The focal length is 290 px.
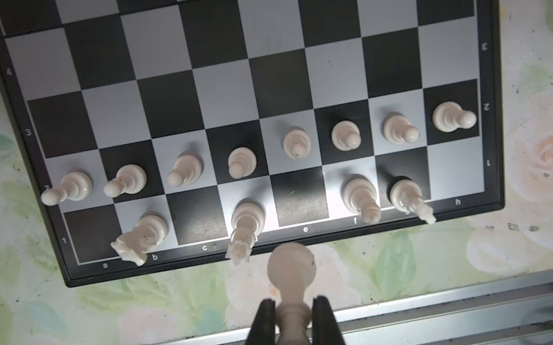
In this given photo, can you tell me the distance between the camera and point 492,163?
165 mm

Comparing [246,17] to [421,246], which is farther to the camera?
[421,246]

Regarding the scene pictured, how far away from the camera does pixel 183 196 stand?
0.178 m

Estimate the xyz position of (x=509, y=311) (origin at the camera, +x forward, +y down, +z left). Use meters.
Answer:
(0.209, 0.096, -0.174)

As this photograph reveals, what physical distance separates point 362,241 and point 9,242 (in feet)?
0.787

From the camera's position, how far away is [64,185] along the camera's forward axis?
0.552 ft

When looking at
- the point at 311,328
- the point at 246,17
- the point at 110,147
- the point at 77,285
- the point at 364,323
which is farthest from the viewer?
the point at 364,323

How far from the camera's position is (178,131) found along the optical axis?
168 millimetres

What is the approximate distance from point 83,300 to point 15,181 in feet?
0.289

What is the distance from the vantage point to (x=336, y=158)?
6.60 inches

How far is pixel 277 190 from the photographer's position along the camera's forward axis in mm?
174

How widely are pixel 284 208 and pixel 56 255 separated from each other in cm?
14.4

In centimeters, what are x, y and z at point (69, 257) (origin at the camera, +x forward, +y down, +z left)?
(19.2, 4.9, 12.8)

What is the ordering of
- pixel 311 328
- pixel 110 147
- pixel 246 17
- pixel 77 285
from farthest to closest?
pixel 77 285 > pixel 110 147 > pixel 246 17 > pixel 311 328

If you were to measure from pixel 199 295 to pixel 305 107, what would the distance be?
0.145 metres

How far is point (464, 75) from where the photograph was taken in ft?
0.505

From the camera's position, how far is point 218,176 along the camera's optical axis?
174mm

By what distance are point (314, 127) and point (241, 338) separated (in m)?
0.157

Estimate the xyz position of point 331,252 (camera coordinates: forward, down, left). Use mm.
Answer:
(201, 52, -39)

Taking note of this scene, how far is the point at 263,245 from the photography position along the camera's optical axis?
183 millimetres

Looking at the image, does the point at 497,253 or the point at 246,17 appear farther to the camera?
the point at 497,253

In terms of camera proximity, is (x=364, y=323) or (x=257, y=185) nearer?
(x=257, y=185)

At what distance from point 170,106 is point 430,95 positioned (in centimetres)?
14.9
